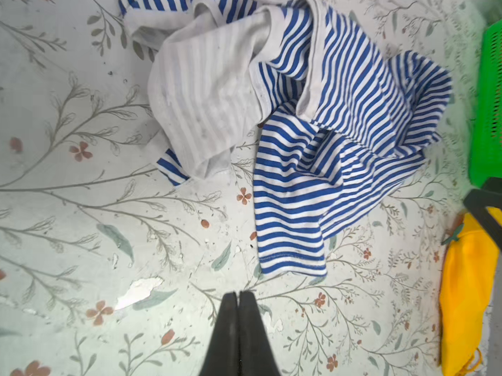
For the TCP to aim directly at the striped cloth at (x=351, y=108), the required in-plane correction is 10.5 cm right and 3.3 cm up.
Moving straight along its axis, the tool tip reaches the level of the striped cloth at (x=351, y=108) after 17.2 cm.
